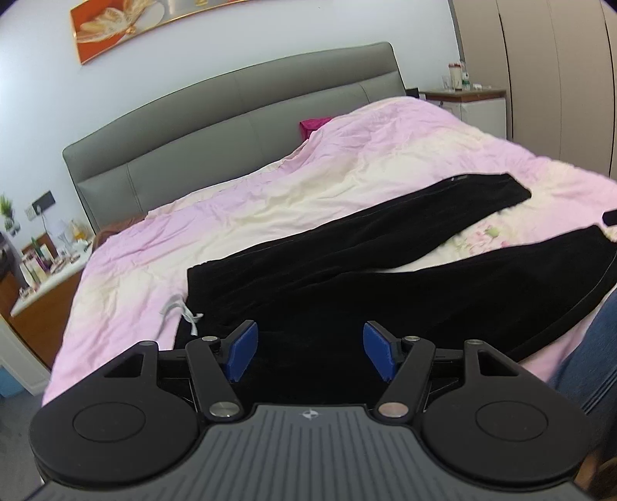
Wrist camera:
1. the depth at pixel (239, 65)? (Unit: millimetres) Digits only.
1146
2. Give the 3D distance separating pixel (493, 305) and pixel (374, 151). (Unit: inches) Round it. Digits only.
29
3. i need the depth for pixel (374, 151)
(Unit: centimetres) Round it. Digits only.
93
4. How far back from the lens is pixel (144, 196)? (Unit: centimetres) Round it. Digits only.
109
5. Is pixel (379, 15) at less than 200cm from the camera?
Yes
